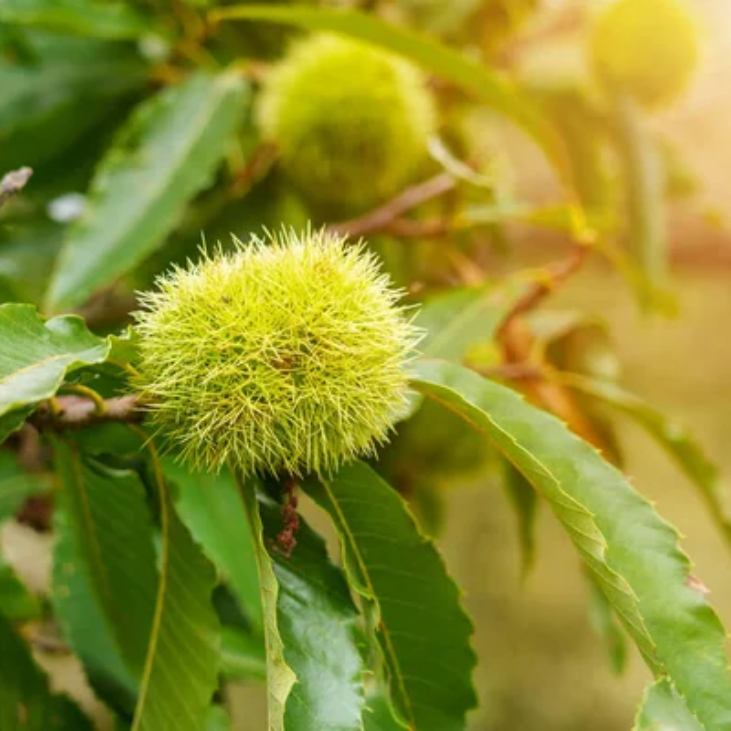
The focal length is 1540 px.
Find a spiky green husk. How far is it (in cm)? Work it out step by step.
Pixel: (273, 355)
Endpoints: (134, 381), (415, 329)
Size in pixels = sqrt((415 - 134)^2 + (381 - 329)^2) = 286 px
True size: about 6.3 cm
Depth = focal length * true size / size in pixels = 1540 * 6.3 / 286 = 33.9 cm
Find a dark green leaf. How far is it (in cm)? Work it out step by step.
Pixel: (103, 569)
Endpoints: (77, 444), (121, 711)
Size in pixels = sqrt((121 - 77)^2 + (711 - 444)^2) = 271 px
True size: about 7.5 cm
Depth = focal length * true size / size in pixels = 1540 * 7.5 / 271 = 42.6 cm
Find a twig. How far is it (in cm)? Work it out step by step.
Pixel: (397, 207)
Endpoints: (335, 233), (455, 178)
Size in pixels = sqrt((455 - 335)^2 + (233 - 178)^2) = 132 px
True size: about 4.4 cm
Depth = focal length * true size / size in pixels = 1540 * 4.4 / 132 = 51.3 cm
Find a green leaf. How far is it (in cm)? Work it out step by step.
Pixel: (423, 57)
Endpoints: (222, 10), (561, 145)
Size in pixels = sqrt((561 - 222)^2 + (145 - 10)^2) = 365 px
True size: about 11.3 cm
Depth = focal length * true size / size in pixels = 1540 * 11.3 / 365 = 47.7 cm
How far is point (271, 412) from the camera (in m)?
0.336
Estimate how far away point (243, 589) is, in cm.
51.6
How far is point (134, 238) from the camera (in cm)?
47.1
